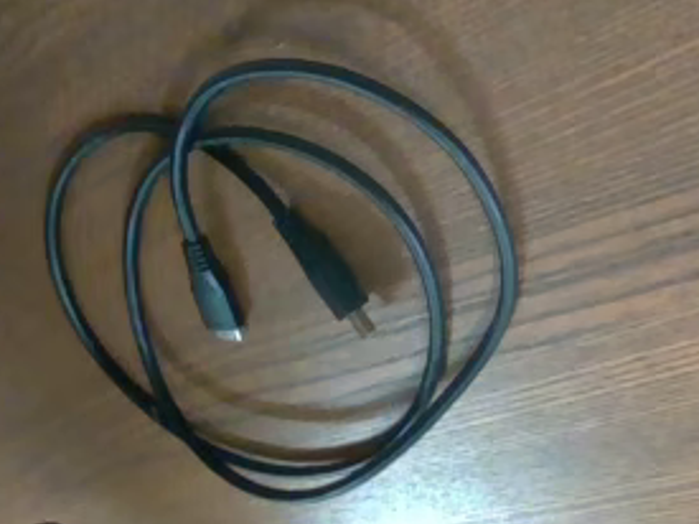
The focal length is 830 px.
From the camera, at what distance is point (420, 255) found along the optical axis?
0.277 meters

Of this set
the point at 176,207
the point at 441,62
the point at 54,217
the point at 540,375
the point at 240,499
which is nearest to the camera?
the point at 441,62

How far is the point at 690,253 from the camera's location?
23.6 cm

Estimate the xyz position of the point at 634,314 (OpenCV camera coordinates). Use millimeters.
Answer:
(91, 17, 254)

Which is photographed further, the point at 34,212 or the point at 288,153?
the point at 34,212

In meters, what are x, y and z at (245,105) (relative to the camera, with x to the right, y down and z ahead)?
(-0.034, -0.053, 0.291)

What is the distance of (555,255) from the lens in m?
0.259

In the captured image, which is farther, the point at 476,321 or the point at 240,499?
the point at 240,499

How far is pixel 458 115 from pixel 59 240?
0.188 metres

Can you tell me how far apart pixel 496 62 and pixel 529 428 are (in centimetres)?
13.1

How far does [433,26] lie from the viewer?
0.247m

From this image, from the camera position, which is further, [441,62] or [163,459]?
[163,459]

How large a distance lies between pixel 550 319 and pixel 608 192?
50mm

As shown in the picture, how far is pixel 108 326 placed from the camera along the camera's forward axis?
37.3cm

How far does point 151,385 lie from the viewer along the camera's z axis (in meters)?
0.368

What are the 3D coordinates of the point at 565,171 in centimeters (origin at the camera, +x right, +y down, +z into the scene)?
(6.6, -2.8, 24.6)

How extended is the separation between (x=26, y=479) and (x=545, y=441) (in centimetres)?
29.0

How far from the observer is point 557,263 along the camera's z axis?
0.259 m

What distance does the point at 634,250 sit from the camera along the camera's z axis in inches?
9.64

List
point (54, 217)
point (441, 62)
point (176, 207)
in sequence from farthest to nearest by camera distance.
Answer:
point (54, 217), point (176, 207), point (441, 62)

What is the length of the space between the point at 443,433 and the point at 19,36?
0.702 ft

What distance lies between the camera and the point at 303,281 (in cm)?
31.2

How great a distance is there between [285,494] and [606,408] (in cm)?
15.0
